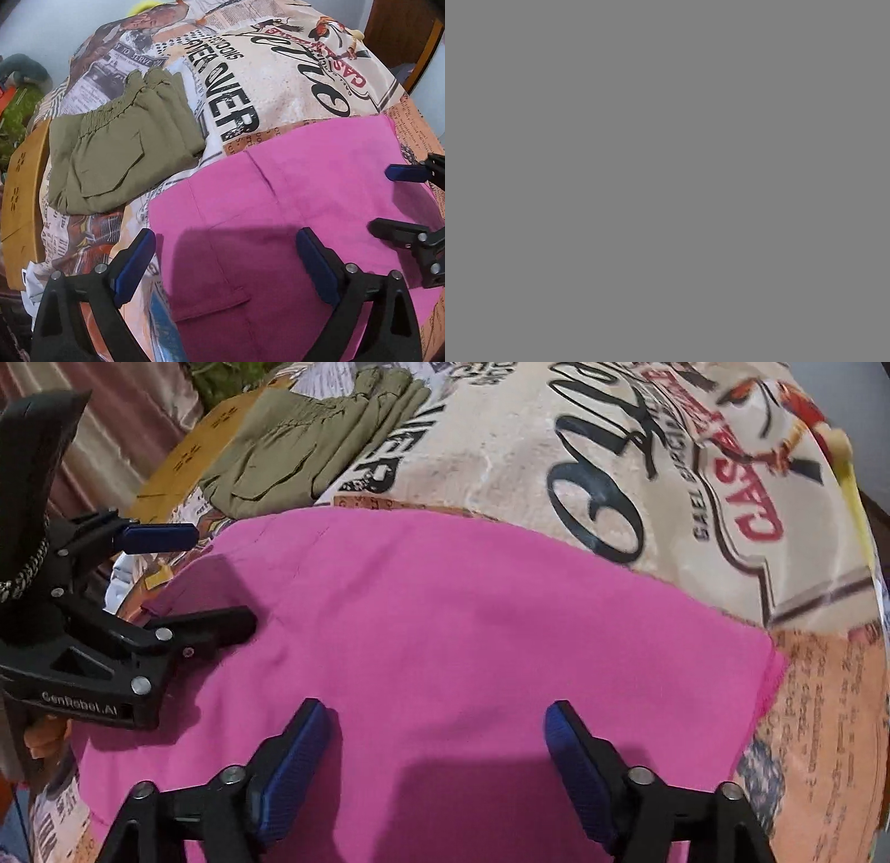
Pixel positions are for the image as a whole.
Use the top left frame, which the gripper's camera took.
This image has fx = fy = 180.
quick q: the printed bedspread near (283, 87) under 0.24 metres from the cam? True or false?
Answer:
true
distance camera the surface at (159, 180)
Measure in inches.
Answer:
7.4 inches
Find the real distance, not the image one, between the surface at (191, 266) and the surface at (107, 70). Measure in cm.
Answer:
45.6 centimetres
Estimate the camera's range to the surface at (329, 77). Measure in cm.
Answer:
18.9 centimetres
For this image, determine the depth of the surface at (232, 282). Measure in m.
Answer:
0.092 metres
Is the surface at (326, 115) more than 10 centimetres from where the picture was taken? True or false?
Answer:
true
